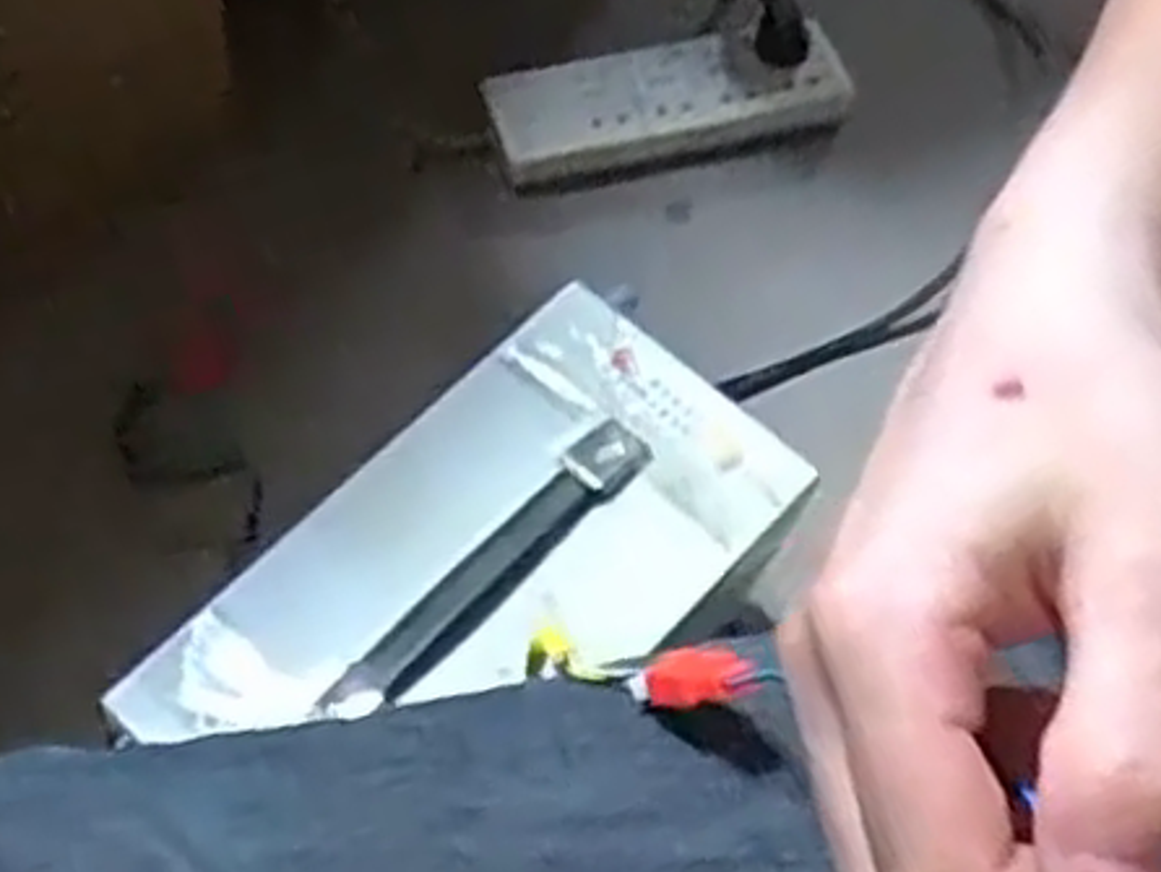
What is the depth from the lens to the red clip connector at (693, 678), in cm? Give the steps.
Opposite edges: (627, 689), (754, 662)
Physical size parallel to the image plane: about 3.2 cm
Apparent size = sqrt((754 - 627)^2 + (689 - 662)^2) = 130 px
Focal length: about 1620 px
Distance from the camera = focal length * physical size / apparent size = 1620 * 3.2 / 130 = 39.9 cm
